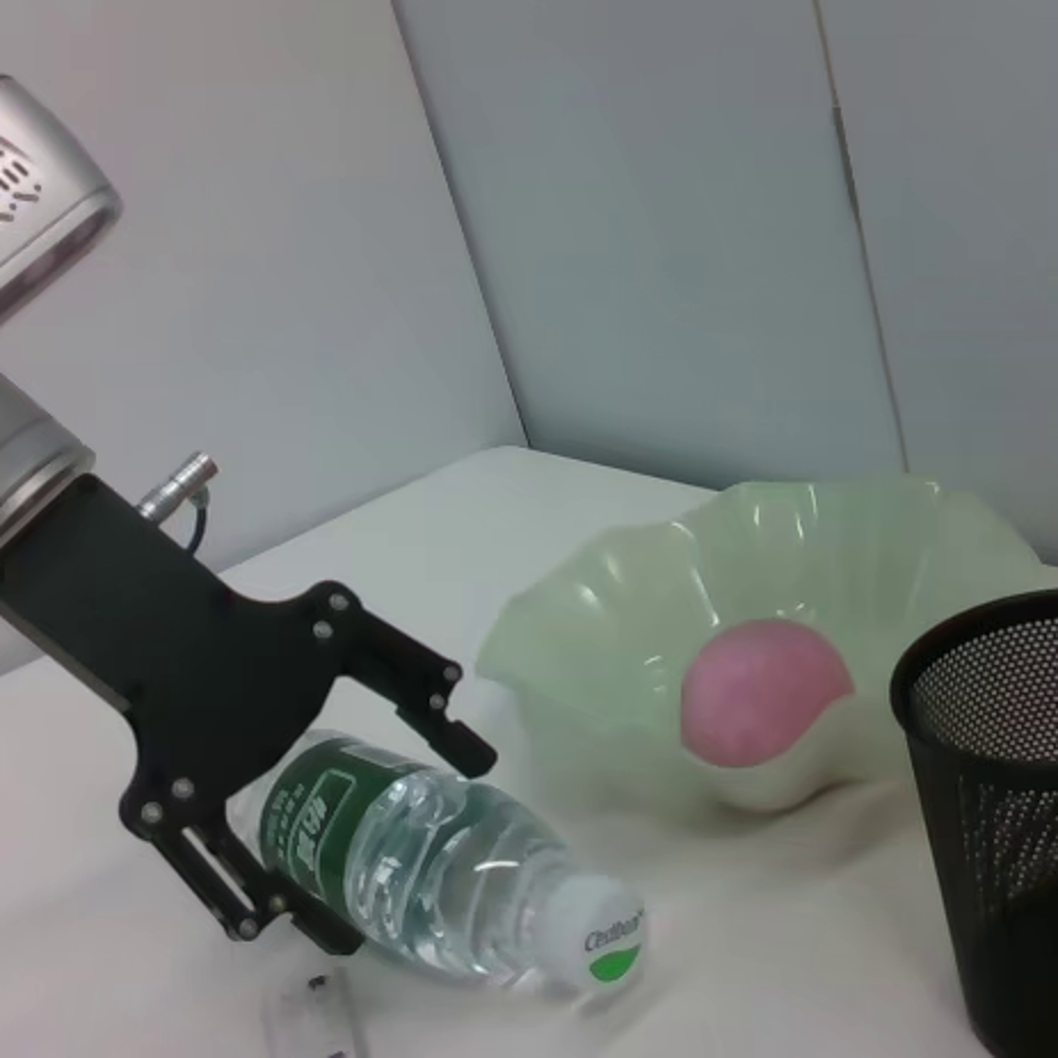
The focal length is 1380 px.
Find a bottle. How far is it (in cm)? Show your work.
Position in the image: (439, 860)
Edge pixels: (422, 969), (486, 785)
Span in pixels = sqrt((486 - 422)^2 + (969 - 785)^2) = 195 px
True span ≈ 6.2 cm
Distance = focal length * true span / span in pixels = 1380 * 6.2 / 195 = 43.9 cm
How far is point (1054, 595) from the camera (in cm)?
37.8
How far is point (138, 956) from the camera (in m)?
0.520
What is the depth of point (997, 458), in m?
0.627
